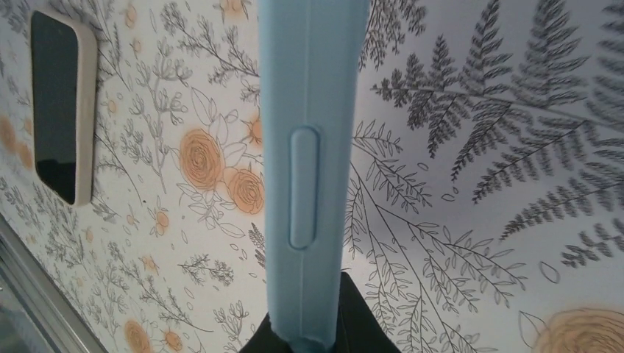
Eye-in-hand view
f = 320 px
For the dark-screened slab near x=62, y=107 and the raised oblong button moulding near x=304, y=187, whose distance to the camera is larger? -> Given the dark-screened slab near x=62, y=107 and the raised oblong button moulding near x=304, y=187, the farther one from the lens is the dark-screened slab.
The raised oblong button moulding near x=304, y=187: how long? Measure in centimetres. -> In the real world, the longest dimension of the raised oblong button moulding near x=304, y=187 is about 2.1 cm.
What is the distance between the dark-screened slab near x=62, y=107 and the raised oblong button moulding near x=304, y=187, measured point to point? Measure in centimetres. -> The distance separating the dark-screened slab near x=62, y=107 and the raised oblong button moulding near x=304, y=187 is roughly 28.3 cm.
